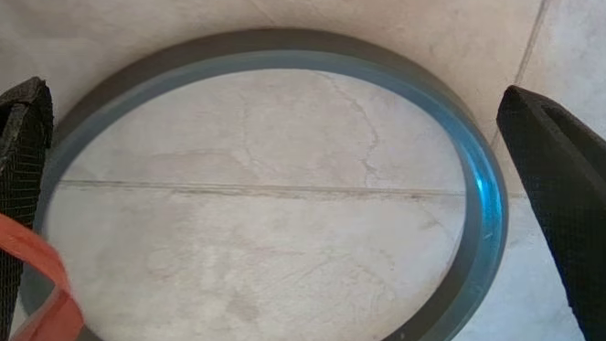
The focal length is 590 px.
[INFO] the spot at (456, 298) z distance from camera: 36.1 centimetres
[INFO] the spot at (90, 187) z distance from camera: 28.1 centimetres
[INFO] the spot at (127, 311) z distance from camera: 33.2 centimetres
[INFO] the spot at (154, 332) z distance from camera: 34.7 centimetres
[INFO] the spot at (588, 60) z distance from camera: 28.8 centimetres
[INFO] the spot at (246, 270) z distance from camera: 33.2 centimetres
